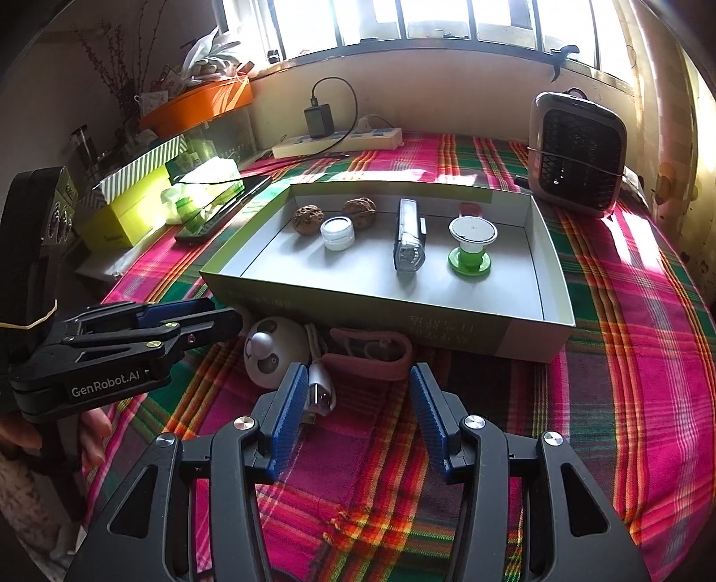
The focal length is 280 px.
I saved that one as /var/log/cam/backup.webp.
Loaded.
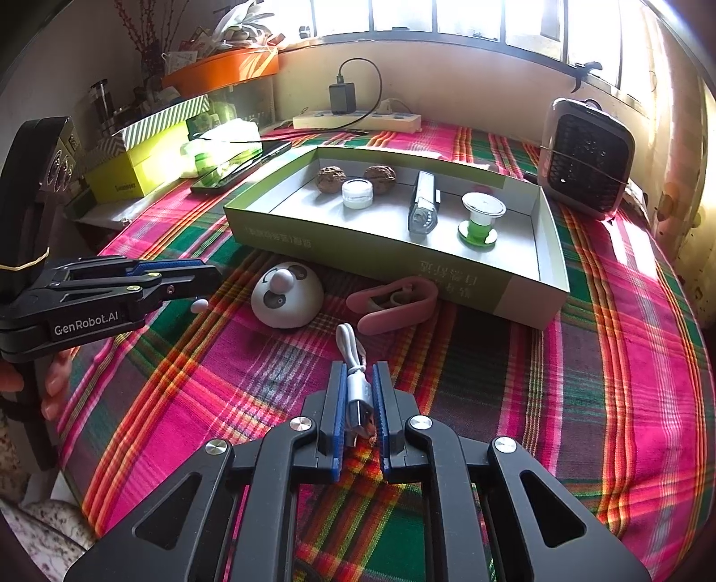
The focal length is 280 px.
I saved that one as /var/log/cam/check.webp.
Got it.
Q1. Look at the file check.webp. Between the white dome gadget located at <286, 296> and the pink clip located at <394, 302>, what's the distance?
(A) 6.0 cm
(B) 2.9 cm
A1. A

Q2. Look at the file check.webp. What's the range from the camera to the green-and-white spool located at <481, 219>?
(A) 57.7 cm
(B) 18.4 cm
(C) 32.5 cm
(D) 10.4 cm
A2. B

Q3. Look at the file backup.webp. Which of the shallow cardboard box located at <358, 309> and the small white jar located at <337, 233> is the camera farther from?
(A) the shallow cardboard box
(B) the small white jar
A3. B

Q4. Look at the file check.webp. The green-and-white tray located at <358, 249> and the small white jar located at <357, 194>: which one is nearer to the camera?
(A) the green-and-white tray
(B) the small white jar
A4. A

